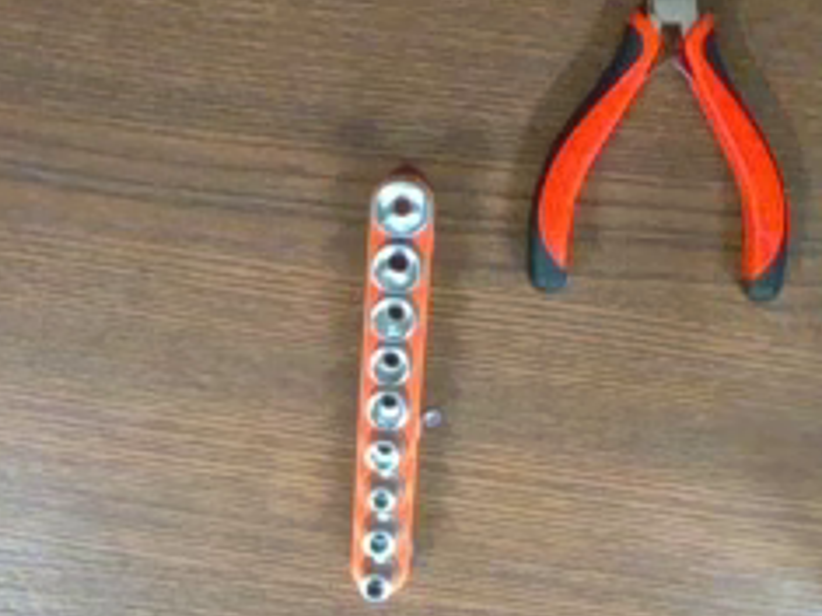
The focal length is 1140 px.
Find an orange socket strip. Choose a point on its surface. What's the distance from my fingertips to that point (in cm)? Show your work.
Where the fingertips would meet: at (481, 593), depth: about 9.5 cm
Orange socket strip: at (400, 229), depth: about 31.3 cm
Forward = object depth - fingertip depth = 31.3 - 9.5 = 21.8 cm
Right of the fingertips: about -2.4 cm
Down from the fingertips: about -2.3 cm
Total distance = sqrt(forward^2 + right^2 + down^2) = sqrt(21.8^2 + (-2.4)^2 + (-2.3)^2) = 22.1 cm
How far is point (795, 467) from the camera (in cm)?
33.7
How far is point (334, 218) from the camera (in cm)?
33.1
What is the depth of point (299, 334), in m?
0.333
